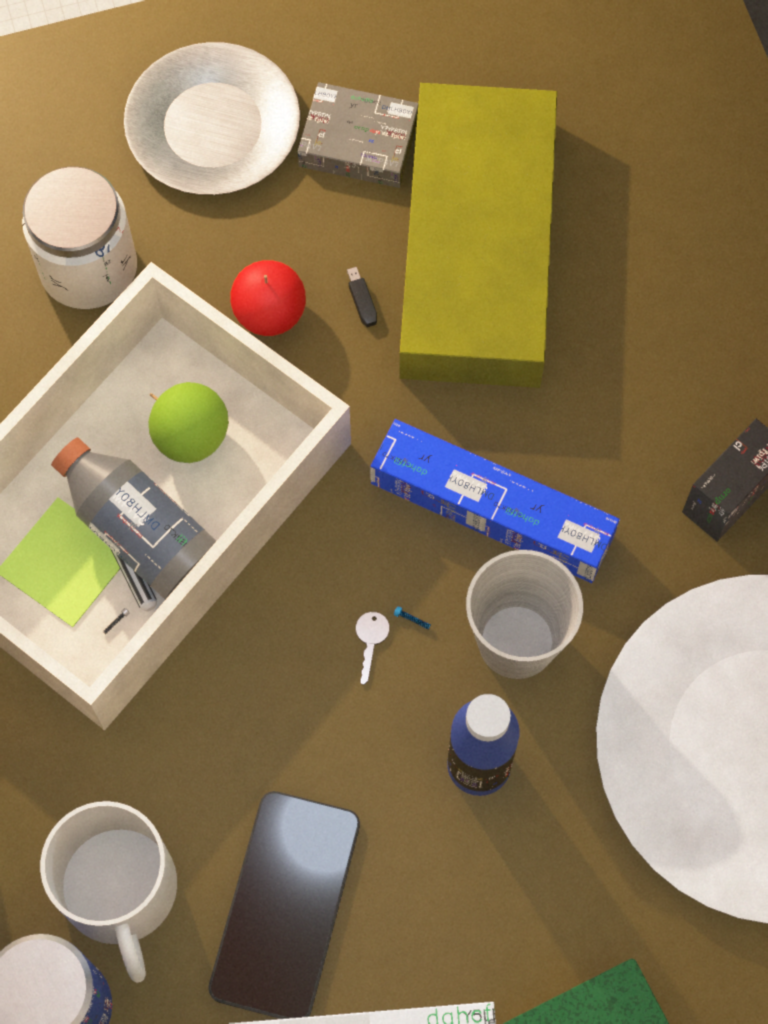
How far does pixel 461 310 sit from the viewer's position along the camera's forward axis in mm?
1573

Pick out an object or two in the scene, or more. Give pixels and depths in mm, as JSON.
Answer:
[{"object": "mug", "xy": [110, 876], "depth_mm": 1463}, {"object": "plate", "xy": [211, 118], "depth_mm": 1689}]

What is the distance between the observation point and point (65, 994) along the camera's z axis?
132.9cm

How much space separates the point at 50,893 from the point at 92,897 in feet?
0.283

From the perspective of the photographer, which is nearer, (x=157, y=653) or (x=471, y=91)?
(x=157, y=653)

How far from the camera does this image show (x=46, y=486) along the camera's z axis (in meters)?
1.572

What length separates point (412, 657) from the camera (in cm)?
152.6

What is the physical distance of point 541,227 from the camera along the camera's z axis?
5.247 feet

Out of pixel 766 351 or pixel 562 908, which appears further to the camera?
pixel 766 351

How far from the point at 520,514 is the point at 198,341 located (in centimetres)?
30.4

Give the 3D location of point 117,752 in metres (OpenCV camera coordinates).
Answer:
(-0.202, 0.182, 1.500)

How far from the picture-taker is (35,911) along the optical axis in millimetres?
1458

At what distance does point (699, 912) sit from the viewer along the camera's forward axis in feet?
4.780

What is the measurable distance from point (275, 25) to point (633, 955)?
845 mm

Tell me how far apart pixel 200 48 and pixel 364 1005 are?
813 millimetres

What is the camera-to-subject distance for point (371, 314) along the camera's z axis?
1.616 m

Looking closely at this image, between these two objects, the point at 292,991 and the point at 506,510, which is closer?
the point at 292,991

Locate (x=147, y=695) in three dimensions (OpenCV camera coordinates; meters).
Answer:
(-0.181, 0.140, 1.515)
